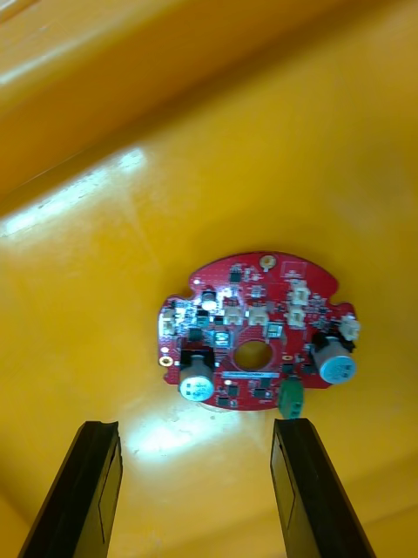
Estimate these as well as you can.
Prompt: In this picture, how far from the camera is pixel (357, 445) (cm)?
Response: 19.1 centimetres.

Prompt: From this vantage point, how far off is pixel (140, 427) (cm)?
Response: 18.6 centimetres.

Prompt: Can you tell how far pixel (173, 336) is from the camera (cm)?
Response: 16.1 centimetres.

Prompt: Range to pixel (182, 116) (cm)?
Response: 14.0 centimetres.

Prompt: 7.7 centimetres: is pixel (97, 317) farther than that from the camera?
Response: Yep.

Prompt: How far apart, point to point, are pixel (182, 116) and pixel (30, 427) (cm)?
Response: 17.8 centimetres.

